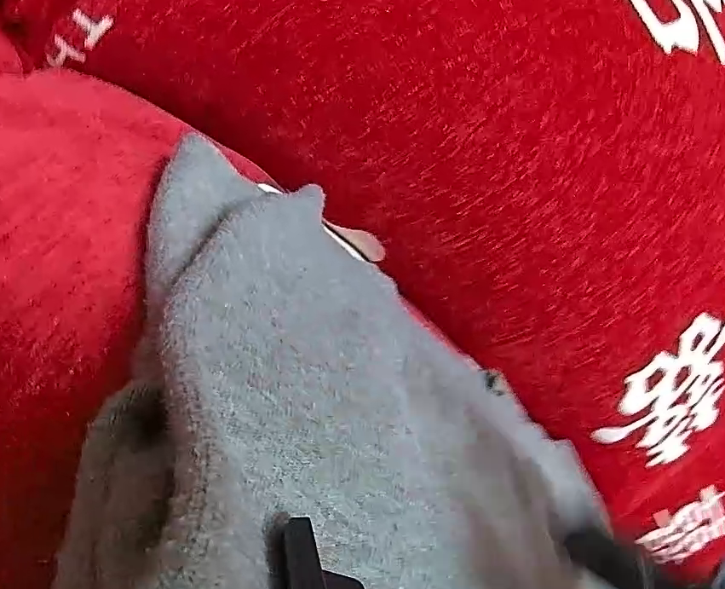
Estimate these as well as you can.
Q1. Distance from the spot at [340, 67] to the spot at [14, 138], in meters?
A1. ~0.188 meters

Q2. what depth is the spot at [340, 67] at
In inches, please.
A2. ~11.7 inches

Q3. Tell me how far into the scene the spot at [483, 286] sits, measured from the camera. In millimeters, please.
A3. ~382 millimeters

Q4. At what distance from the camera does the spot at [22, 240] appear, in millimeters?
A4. ~136 millimeters

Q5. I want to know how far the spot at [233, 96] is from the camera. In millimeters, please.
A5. ~306 millimeters

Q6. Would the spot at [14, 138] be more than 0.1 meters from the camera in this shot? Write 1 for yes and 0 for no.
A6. 1

